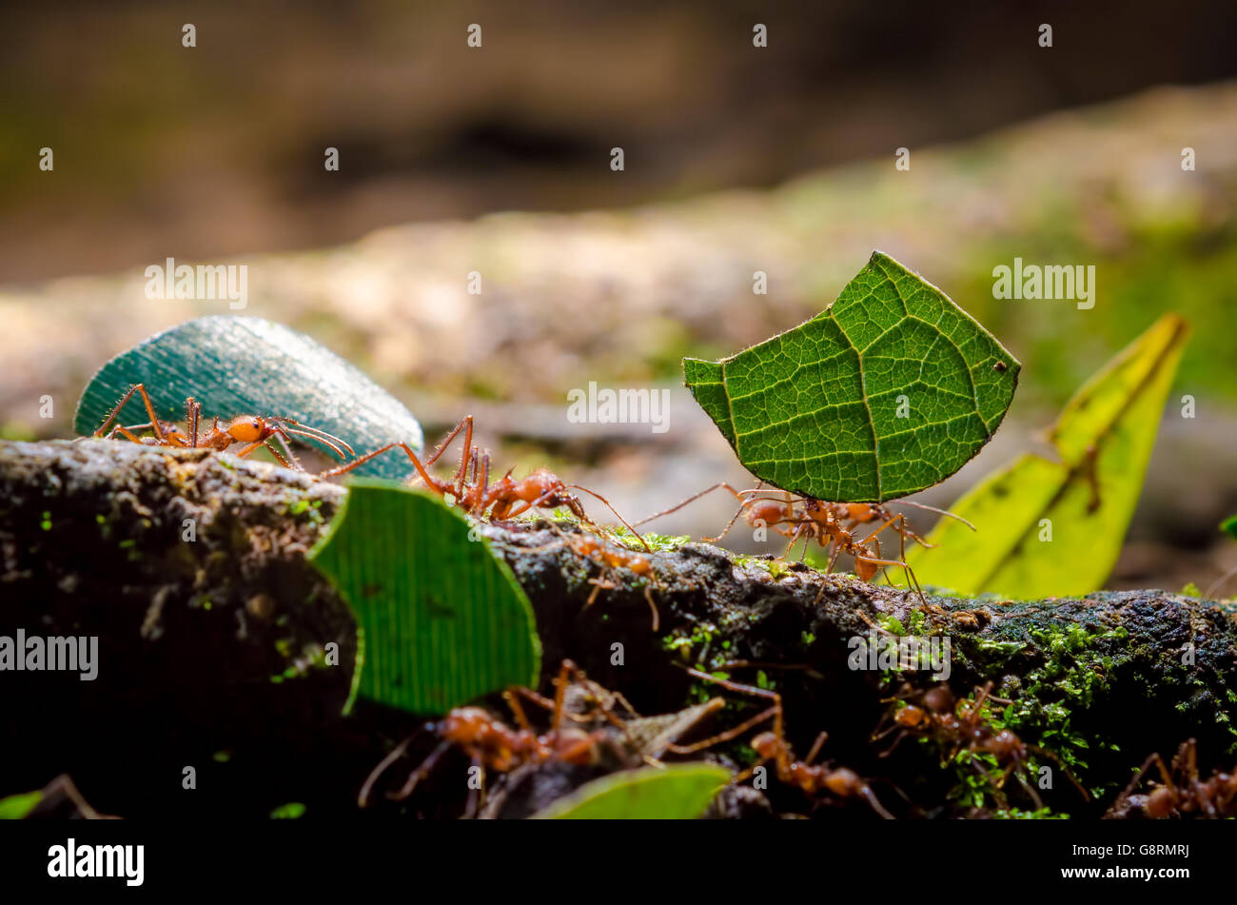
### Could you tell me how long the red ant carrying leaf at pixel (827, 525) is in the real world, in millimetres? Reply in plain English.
Approximately 17 mm.

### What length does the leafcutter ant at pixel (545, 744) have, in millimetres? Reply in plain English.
It's about 13 mm long.

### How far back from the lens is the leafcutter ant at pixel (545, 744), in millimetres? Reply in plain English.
The depth is 48 mm.

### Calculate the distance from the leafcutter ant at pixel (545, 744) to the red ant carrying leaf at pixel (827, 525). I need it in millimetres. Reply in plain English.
About 22 mm apart.

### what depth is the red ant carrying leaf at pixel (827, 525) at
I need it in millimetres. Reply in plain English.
It's roughly 64 mm from the lens.

